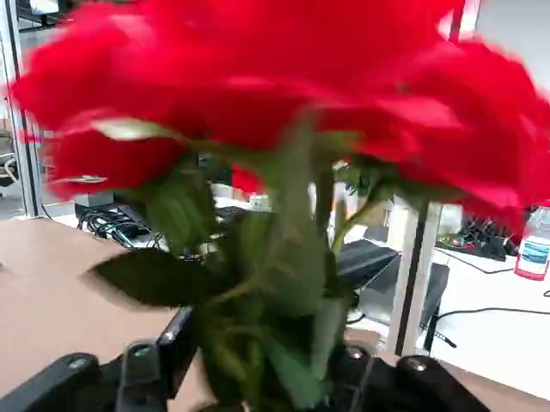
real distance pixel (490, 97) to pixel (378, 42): 3.3 centimeters
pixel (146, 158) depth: 9.2 centimeters
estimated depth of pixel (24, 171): 107.4 centimeters
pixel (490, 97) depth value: 8.5 centimeters
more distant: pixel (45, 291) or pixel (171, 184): pixel (45, 291)
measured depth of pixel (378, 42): 8.0 centimeters
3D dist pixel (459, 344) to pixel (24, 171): 129.2 centimeters
